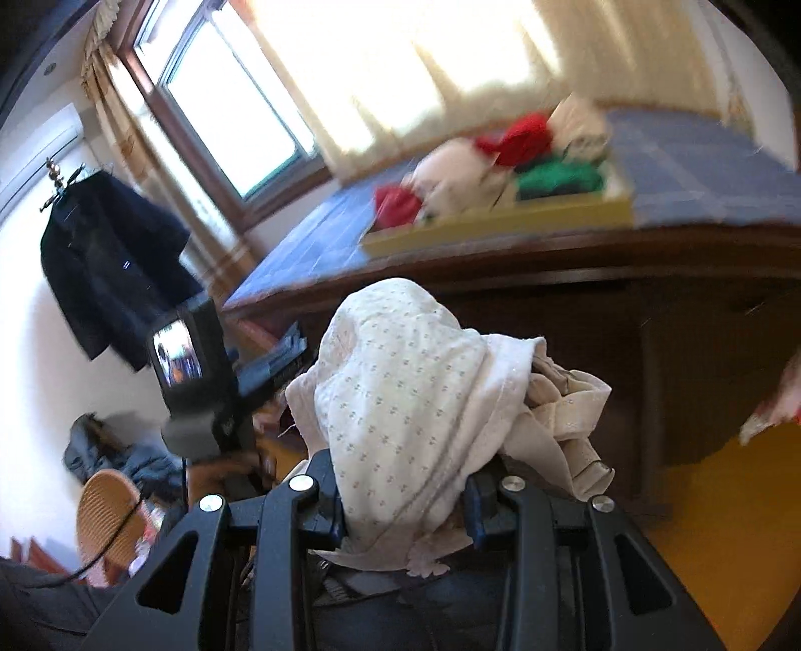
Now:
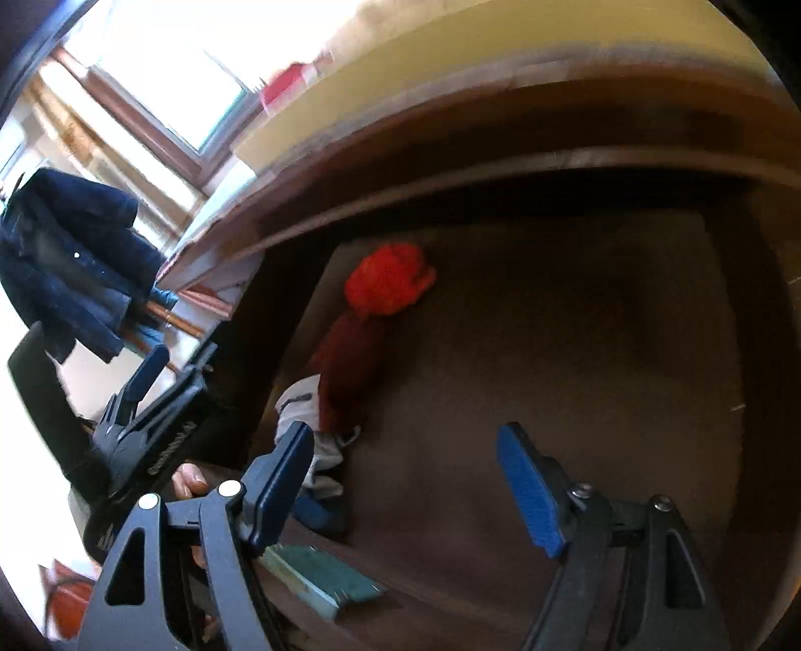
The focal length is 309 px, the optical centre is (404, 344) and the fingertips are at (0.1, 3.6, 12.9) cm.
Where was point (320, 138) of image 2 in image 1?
[409, 255]
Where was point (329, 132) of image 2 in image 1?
[417, 253]
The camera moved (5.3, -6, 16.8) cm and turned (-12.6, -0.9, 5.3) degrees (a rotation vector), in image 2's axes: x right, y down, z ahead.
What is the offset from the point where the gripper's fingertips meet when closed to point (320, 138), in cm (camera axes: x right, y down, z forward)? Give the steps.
Same point in image 1: (409, 255)
Lens distortion: too large to triangulate
Estimated depth ~ 13.2 cm
Right of the camera ~ -4.4 cm
Down from the camera ~ -10.9 cm
From the fingertips = (right, down, depth) - fingertips = (-4.4, -10.9, 13.2) - (0.1, 3.6, 12.9) = (-4.5, -14.5, 0.3) cm
Would closing now pinch that exact spot? no
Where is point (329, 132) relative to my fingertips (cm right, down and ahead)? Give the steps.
Same point in image 1: (417, 253)
Lens distortion: too large to triangulate
Estimated depth ~ 12.8 cm
Right of the camera ~ -3.8 cm
Down from the camera ~ -10.9 cm
From the fingertips = (right, down, depth) - fingertips = (-3.8, -10.9, 12.8) - (0.1, 3.6, 12.9) = (-3.9, -14.5, -0.1) cm
Would closing now pinch that exact spot? no
